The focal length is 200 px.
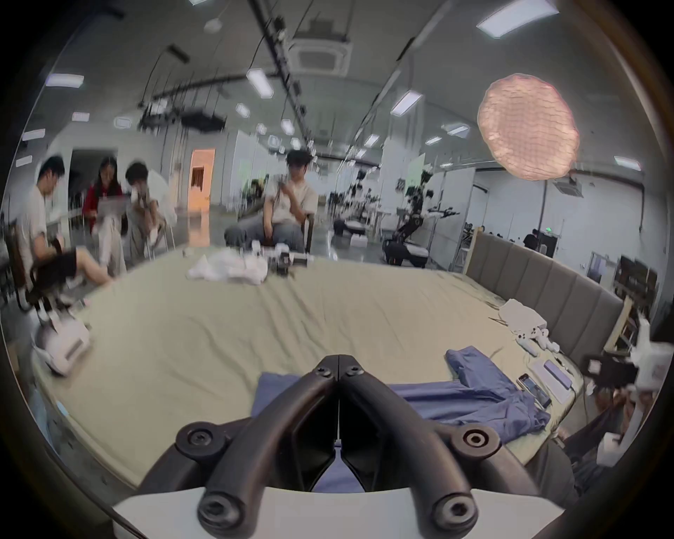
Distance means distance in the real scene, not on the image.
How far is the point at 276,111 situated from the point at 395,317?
8.243m

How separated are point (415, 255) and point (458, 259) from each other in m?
0.860

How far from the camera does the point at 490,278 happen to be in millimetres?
1043

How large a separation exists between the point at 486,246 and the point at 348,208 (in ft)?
11.357

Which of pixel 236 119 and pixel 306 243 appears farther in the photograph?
pixel 236 119

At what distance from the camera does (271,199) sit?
1.512 meters

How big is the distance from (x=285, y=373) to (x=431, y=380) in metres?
0.339

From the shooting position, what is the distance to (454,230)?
2.822 m

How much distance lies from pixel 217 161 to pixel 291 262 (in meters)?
7.144

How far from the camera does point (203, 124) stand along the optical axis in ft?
14.469

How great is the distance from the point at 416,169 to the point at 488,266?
3.443m

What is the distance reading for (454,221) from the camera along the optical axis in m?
2.830

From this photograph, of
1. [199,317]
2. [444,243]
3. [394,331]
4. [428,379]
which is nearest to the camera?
[428,379]

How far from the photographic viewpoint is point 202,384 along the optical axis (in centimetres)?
28.2

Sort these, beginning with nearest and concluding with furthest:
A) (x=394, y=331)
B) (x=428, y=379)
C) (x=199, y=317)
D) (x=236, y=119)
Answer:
(x=428, y=379) < (x=199, y=317) < (x=394, y=331) < (x=236, y=119)

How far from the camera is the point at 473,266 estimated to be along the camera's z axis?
1.224 m

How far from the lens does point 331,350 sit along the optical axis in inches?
18.18

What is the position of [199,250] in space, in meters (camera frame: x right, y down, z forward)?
(-0.780, -0.109, 0.950)

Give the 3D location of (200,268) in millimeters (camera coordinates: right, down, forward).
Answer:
(-572, -5, 703)

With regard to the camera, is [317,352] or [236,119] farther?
[236,119]

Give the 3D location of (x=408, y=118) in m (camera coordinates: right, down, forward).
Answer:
(2.305, -4.916, 4.939)

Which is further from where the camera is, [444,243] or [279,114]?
[279,114]

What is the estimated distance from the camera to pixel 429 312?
0.716 metres
